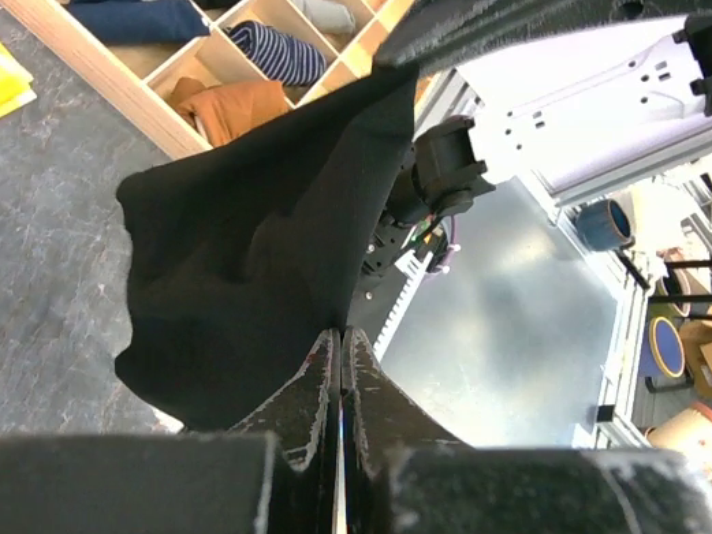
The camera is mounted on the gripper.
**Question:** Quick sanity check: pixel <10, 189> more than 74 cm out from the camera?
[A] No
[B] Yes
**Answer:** A

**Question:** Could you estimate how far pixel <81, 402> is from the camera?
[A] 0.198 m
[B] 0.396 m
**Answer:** B

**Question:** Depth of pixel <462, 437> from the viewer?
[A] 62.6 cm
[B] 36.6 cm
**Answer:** A

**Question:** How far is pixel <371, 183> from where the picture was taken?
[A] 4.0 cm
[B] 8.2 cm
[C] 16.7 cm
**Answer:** C

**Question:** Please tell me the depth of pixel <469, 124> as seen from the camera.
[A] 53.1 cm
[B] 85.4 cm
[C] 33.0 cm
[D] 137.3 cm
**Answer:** A

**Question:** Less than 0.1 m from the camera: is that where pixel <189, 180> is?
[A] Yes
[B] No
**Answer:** B

